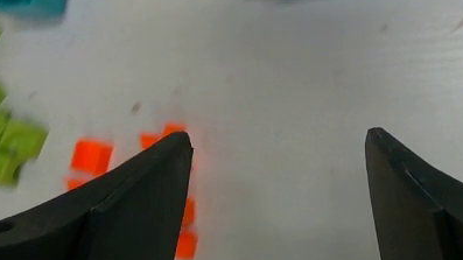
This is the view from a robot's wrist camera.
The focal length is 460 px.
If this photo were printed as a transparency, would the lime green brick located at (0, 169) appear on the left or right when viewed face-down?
right

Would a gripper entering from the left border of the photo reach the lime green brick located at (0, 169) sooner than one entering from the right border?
yes

